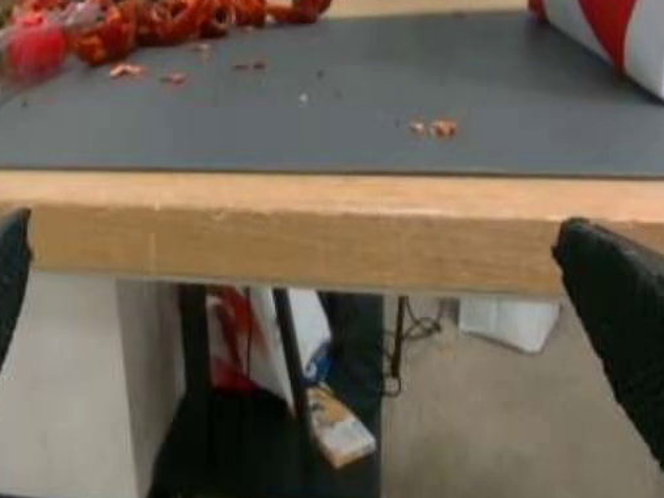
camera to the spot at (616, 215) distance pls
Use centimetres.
Approx. 21.2 centimetres
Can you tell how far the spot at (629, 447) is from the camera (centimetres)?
Approx. 141.1 centimetres
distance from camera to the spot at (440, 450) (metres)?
Approx. 1.389 metres
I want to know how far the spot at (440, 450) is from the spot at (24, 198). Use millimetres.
Approx. 1247 millimetres
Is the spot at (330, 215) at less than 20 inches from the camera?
Yep
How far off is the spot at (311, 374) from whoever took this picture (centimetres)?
Approx. 137.1 centimetres
